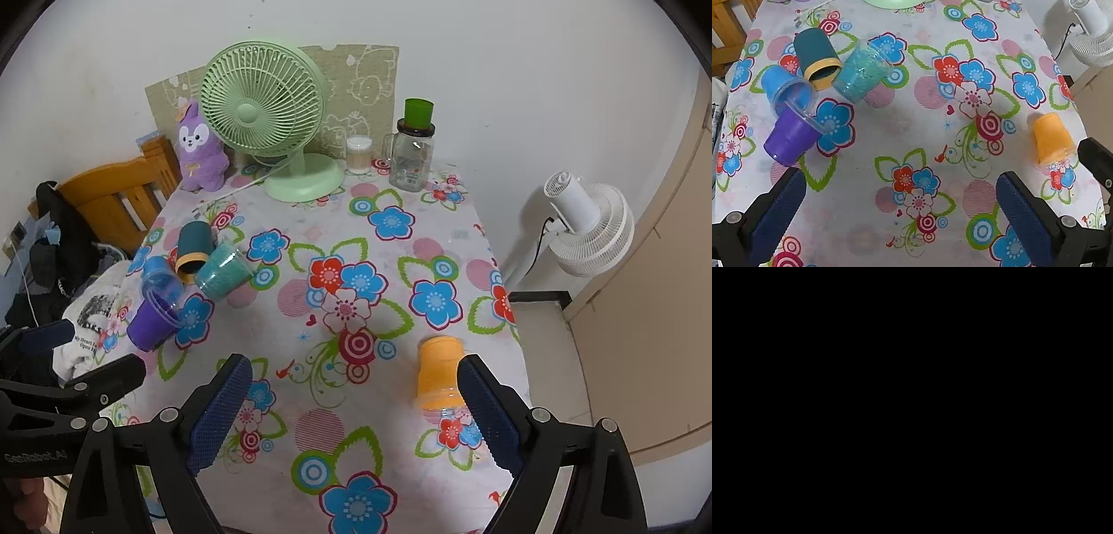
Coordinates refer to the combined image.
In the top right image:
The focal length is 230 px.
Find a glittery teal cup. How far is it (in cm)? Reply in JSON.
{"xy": [862, 77], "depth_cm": 33.4}
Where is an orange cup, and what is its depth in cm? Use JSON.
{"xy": [1052, 139], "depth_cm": 30.4}
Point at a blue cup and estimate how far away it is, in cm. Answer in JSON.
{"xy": [785, 88], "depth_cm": 29.6}
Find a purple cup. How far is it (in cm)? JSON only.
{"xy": [791, 138], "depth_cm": 28.0}
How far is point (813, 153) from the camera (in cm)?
32.9
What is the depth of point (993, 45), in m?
0.452
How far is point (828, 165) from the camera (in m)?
0.322
